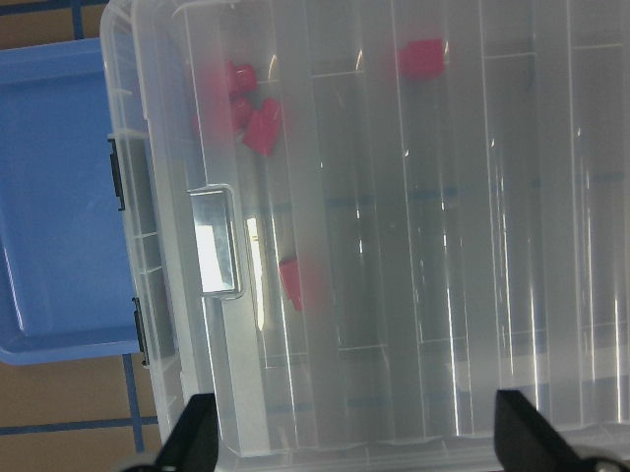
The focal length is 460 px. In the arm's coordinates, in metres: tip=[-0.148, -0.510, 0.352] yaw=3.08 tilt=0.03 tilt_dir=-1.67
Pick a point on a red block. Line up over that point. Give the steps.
Red block: at (420, 58)
Spot straight below the gripper: (331, 263)
Error right in the picture ≈ 0.059 m
Error up in the picture ≈ 0.165 m
Picture right, in the arm's axes = (cos(yaw), sin(yaw)) = (cos(3.08), sin(3.08)) = (-0.998, 0.062)
Picture up, in the arm's axes = (-sin(yaw), cos(yaw)) = (-0.062, -0.998)
Move = error right × picture right + error up × picture up = 0.059 × (-0.998, 0.062) + 0.165 × (-0.062, -0.998) = (-0.069, -0.161) m
Goal = tip + move = (-0.148, -0.510) + (-0.069, -0.161) = (-0.217, -0.671) m
Length of the move = √((-0.069)² + (-0.161)²) = 0.175 m
Already lined up (within 0.02 m)? 0.175 ≥ 0.02, so no
